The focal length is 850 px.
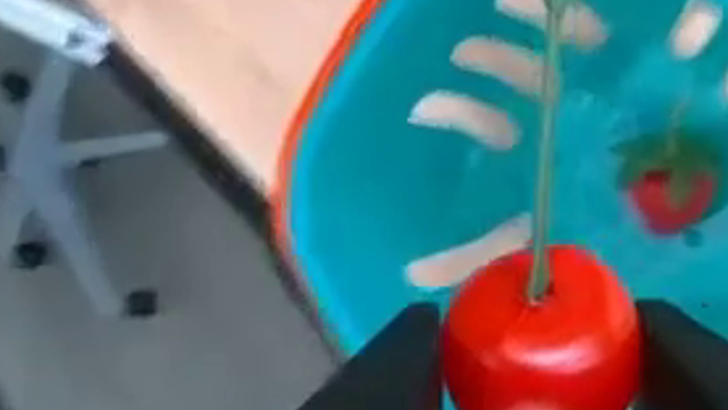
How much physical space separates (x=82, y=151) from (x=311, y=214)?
163.9cm

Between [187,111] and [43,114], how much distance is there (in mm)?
1354

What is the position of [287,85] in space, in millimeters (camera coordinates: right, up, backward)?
(-36, 59, -427)

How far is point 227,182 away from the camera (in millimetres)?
457

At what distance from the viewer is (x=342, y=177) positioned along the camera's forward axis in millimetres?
310

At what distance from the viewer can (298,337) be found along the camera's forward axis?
1.546 metres

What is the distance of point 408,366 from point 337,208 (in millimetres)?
225

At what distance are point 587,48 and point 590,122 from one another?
0.029 meters

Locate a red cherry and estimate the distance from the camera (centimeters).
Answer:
(534, 371), 9.1 centimeters

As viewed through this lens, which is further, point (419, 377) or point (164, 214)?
point (164, 214)

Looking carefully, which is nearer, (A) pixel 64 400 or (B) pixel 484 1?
(B) pixel 484 1

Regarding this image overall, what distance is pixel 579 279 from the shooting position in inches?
3.79

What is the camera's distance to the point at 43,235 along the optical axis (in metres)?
2.005

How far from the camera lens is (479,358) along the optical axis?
0.307 ft

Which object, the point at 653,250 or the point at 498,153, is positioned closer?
the point at 653,250

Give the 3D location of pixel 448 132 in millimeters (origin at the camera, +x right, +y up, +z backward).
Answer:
(34, 29, -336)

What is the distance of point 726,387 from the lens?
75 mm

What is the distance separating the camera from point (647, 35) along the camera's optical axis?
1.009 feet
